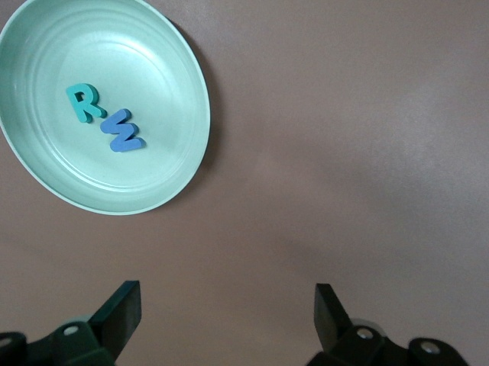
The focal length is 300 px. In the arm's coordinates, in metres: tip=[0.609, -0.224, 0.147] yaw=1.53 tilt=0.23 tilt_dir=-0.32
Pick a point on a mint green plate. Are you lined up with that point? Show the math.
Mint green plate: at (103, 103)
Going straight down, the gripper lands at: (245, 202)
Gap right in the image ≈ -0.134 m
Gap up in the image ≈ 0.102 m
Image right, in the arm's axes = (cos(yaw), sin(yaw)) = (cos(1.53), sin(1.53)) = (0.041, 0.999)
Image up, in the arm's axes = (-sin(yaw), cos(yaw)) = (-0.999, 0.041)
Move = gap right × image right + gap up × image up = -0.134 × (0.041, 0.999) + 0.102 × (-0.999, 0.041) = (-0.107, -0.130) m
Target = tip + move = (0.609, -0.224) + (-0.107, -0.130) = (0.502, -0.354) m
Distance to move = √((-0.107)² + (-0.130)²) = 0.168 m
Lined up (within 0.02 m)? 0.168 ≥ 0.02, so no
